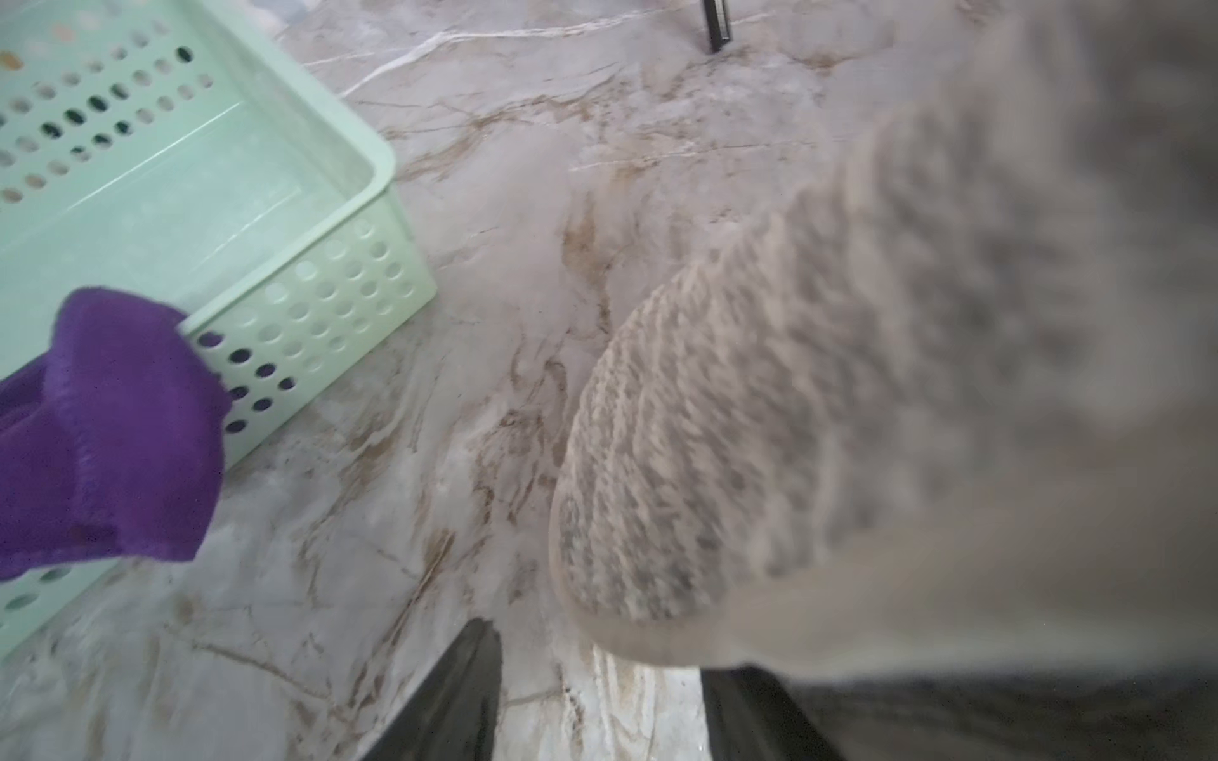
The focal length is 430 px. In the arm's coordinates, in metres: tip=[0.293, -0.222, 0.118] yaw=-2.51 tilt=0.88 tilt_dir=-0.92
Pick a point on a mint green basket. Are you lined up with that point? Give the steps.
Mint green basket: at (196, 181)
Going straight down, the gripper lands at: (609, 610)
Gap right in the picture ≈ -0.274 m
Gap up in the picture ≈ 0.247 m
Picture right, in the arm's axes = (cos(yaw), sin(yaw)) = (cos(-2.51), sin(-2.51)) = (-0.807, -0.590)
Picture up, in the arm's axes = (-sin(yaw), cos(yaw)) = (0.590, -0.807)
Move = gap right * picture right + gap up * picture up = -0.274 * (-0.807, -0.590) + 0.247 * (0.590, -0.807) = (0.367, -0.038) m
New position = tip + move = (0.293, -0.222) + (0.367, -0.038) = (0.660, -0.260) m
Length of the move = sqrt(0.367^2 + (-0.038)^2) = 0.369 m
Lined up (within 0.02 m)? 0.369 >= 0.02, so no
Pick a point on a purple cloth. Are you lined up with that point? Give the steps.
Purple cloth: at (116, 408)
Going straight down, the gripper lands at: (609, 610)
Gap right in the picture ≈ -0.161 m
Gap up in the picture ≈ 0.061 m
Picture right, in the arm's axes = (cos(yaw), sin(yaw)) = (cos(-2.51), sin(-2.51)) = (-0.807, -0.590)
Picture up, in the arm's axes = (-sin(yaw), cos(yaw)) = (0.590, -0.807)
Move = gap right * picture right + gap up * picture up = -0.161 * (-0.807, -0.590) + 0.061 * (0.590, -0.807) = (0.166, 0.046) m
New position = tip + move = (0.293, -0.222) + (0.166, 0.046) = (0.459, -0.176) m
Length of the move = sqrt(0.166^2 + 0.046^2) = 0.172 m
Lined up (within 0.02 m)? 0.172 >= 0.02, so no
